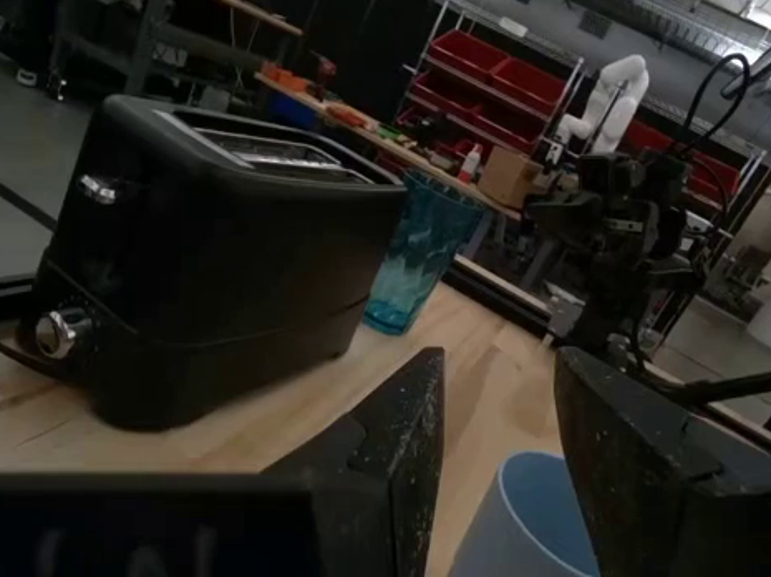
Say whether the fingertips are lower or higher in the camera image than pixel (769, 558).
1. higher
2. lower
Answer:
1
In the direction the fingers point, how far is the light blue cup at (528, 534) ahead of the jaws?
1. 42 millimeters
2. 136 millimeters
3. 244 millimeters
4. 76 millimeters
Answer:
4
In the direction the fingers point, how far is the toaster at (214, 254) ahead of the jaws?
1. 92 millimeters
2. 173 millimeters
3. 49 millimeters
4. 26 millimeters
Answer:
2
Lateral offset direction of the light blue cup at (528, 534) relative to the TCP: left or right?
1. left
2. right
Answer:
2
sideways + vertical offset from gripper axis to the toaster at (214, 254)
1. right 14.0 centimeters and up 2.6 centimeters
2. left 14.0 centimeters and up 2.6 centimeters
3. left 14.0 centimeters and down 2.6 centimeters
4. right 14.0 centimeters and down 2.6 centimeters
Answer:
3
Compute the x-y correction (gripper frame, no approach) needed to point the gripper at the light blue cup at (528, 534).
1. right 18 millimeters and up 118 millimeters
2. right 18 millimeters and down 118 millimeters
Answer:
2
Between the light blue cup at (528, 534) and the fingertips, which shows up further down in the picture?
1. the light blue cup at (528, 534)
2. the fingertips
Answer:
1
